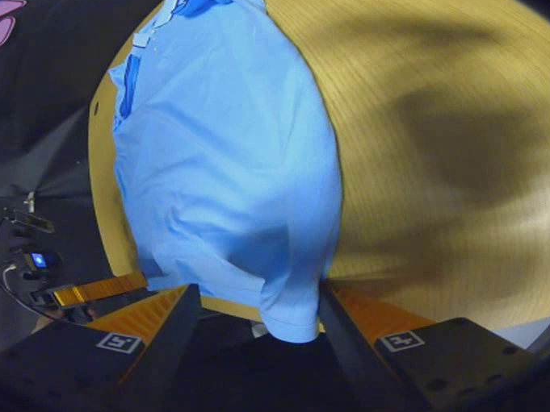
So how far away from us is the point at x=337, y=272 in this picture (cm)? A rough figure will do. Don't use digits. seventeen centimetres
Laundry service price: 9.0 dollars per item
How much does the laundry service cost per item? The laundry service costs 9.0 dollars per item.
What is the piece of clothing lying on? A wooden tabletop
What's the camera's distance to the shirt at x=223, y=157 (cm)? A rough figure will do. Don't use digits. twenty-two centimetres
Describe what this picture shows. A wide-angle view looks down at a light blue garment on a wooden table, with two dark and orange gripper fingers at the bottom.
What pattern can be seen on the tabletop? It has a fine, light brown wood grain.
